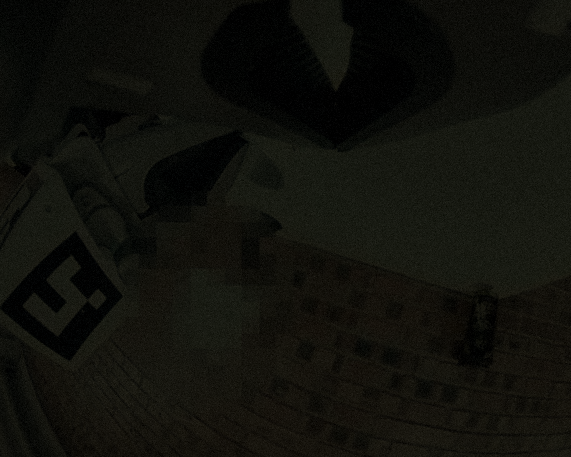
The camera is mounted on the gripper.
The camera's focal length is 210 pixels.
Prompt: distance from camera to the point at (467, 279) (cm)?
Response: The point at (467, 279) sits about 35.9 cm away.

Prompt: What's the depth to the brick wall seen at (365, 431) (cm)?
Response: Looks like 35.6 cm.

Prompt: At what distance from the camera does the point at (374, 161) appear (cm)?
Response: That's 24.3 cm.

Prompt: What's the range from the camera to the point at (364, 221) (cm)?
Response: Around 37.8 cm.

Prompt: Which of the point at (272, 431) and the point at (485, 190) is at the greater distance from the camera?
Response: The point at (272, 431) is deeper.

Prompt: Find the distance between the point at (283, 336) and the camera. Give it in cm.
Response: Looks like 53.7 cm.

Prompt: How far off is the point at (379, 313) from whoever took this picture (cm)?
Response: Looks like 48.6 cm.

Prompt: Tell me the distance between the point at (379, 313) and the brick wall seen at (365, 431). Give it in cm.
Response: Looks like 32.5 cm.

